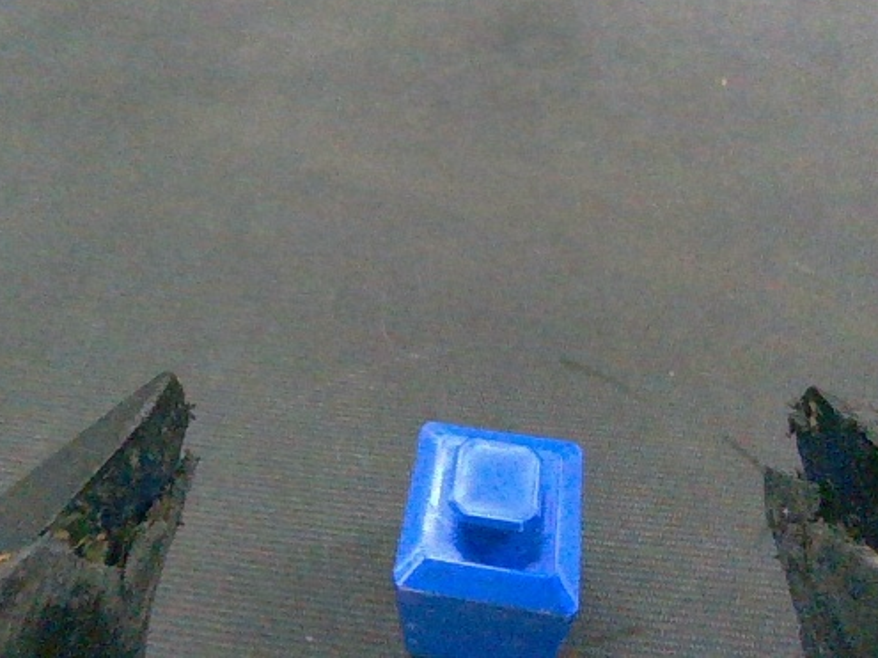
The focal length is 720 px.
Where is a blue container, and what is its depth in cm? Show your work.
Position in the image: (486, 561)
Edge pixels: (401, 538), (578, 547)
Span in pixels = sqrt((578 - 401)^2 + (547 - 538)^2) = 177 px
Actual span: about 4.4 cm
Distance = focal length * actual span / span in pixels = 720 * 4.4 / 177 = 17.9 cm
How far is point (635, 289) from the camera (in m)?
0.33
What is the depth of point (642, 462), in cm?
27.2
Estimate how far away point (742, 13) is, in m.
0.53
